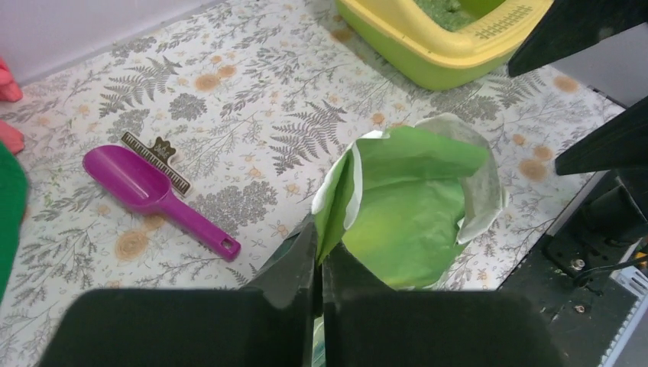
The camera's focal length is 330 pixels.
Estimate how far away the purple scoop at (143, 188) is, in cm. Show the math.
Real size ~ 22.5 cm
Endpoints: (92, 151), (236, 256)
Size in the image = sqrt((236 - 92)**2 + (256 - 151)**2) = 178 px
Distance from the camera = focal length * real size / size in the image = 330 * 22.5 / 178 = 41.7 cm
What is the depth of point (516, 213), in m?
0.445
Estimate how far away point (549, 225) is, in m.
0.438
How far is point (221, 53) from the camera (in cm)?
58.5
